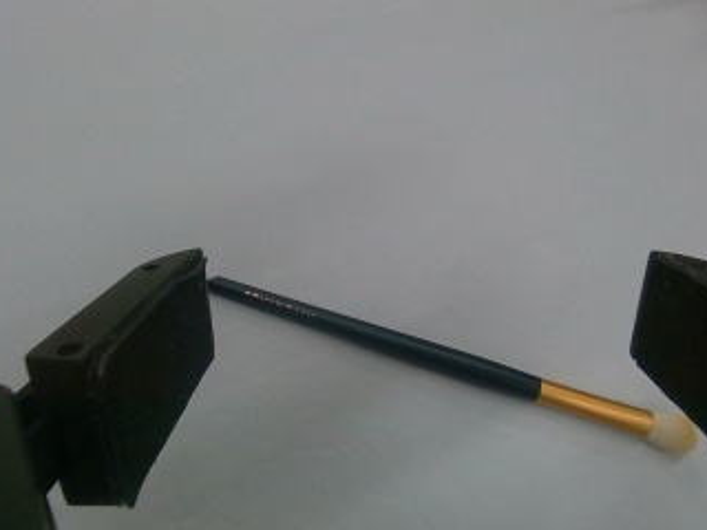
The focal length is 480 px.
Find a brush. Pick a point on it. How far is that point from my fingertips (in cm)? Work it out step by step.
Where the fingertips would meet: pixel (414, 296), depth ≈ 11.4 cm
Brush: pixel (668, 429), depth ≈ 14.2 cm
Forward = object depth − fingertip depth = 14.2 − 11.4 = 2.8 cm
Right of the fingertips ≈ 7.9 cm
Down from the fingertips ≈ 4.2 cm
Straight-line distance = √(forward² + right² + down²) = √(2.8² + 7.9² + 4.2²) = 9.4 cm
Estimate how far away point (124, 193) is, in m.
0.171
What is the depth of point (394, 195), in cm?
18.3
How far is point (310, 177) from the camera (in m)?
0.183
